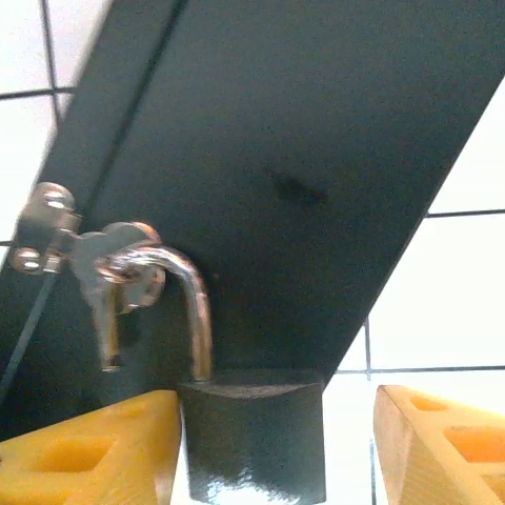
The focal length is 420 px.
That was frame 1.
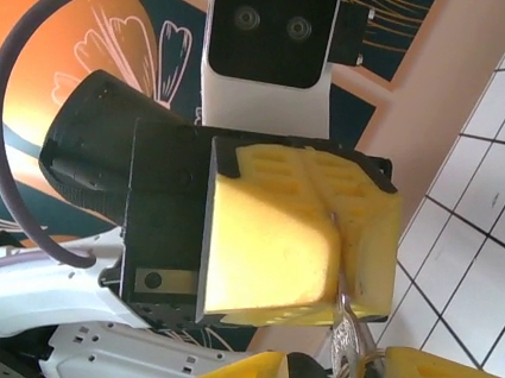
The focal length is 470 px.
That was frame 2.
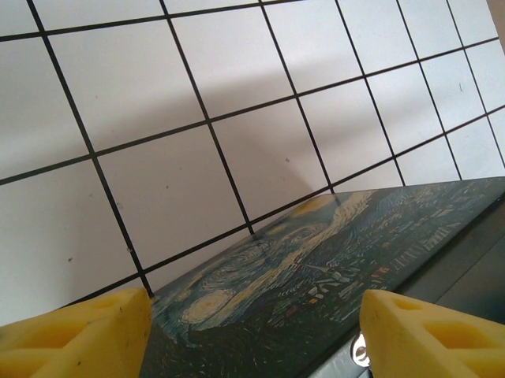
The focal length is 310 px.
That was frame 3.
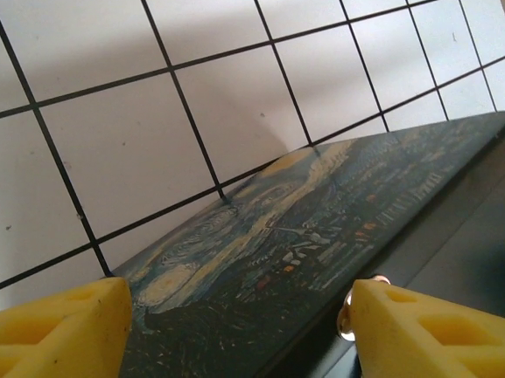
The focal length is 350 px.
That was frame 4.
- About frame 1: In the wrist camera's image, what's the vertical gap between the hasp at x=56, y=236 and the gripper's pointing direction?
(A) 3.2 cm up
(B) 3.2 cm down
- A
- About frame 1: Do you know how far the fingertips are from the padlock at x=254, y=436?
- 1.3 cm
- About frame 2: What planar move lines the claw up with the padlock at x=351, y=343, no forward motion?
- 0.3 cm right and 0.8 cm up
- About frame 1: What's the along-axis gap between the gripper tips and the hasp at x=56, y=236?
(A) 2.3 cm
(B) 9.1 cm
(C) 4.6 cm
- A
